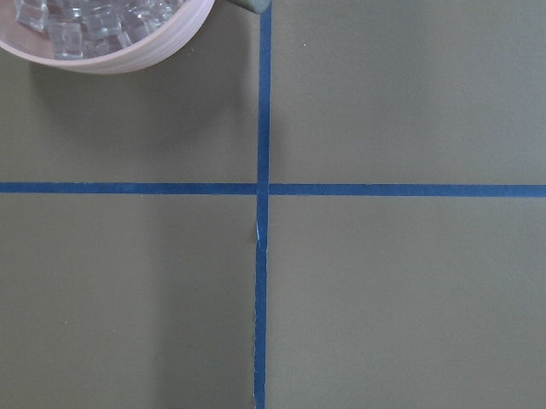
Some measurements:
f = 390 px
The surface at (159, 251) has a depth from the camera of 353 millimetres.
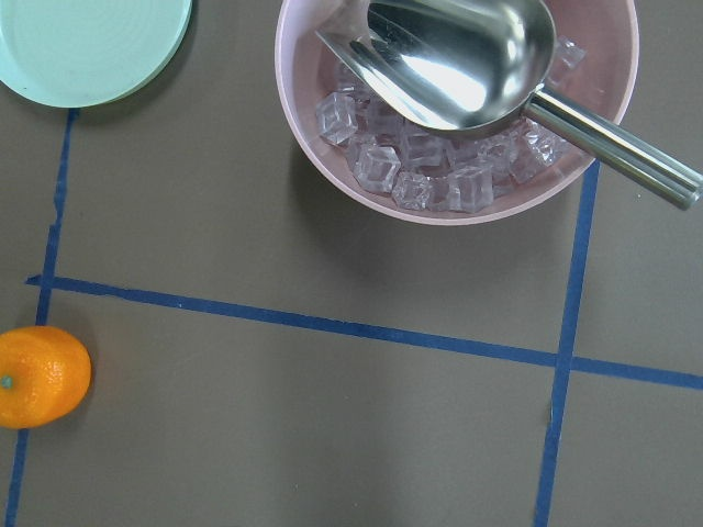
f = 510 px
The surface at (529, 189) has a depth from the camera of 302 millimetres.
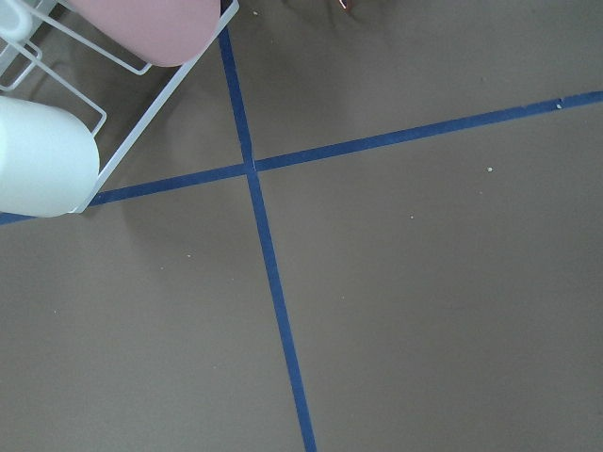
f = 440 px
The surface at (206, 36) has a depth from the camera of 305 millimetres.
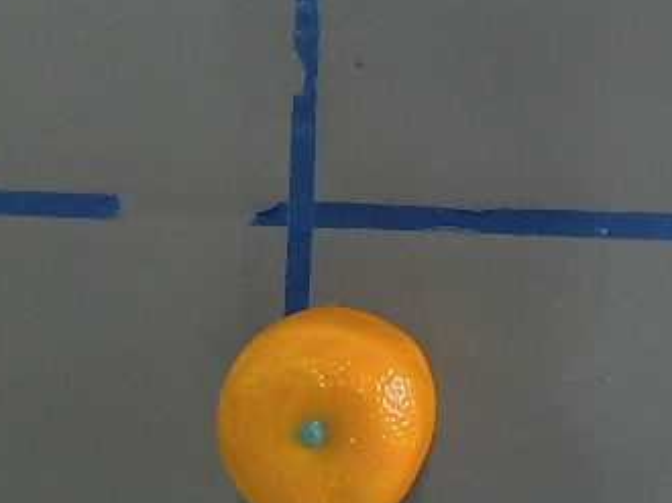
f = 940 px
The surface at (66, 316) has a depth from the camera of 383 millimetres.
